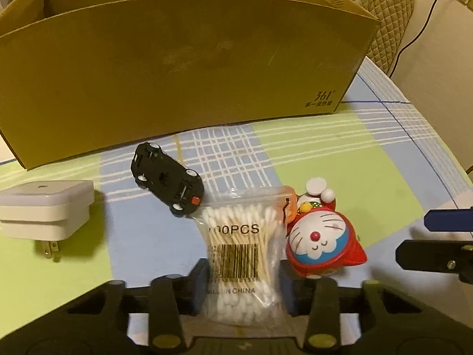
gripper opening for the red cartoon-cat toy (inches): 1.7
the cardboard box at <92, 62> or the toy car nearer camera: cardboard box
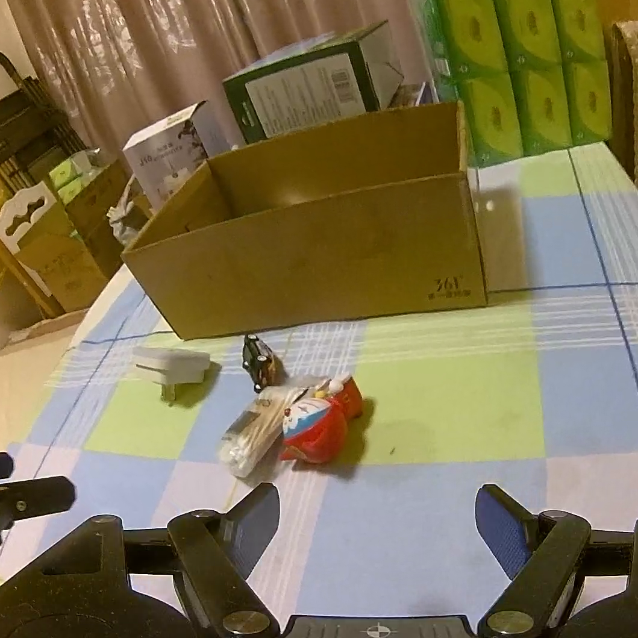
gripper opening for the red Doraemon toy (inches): 1.7
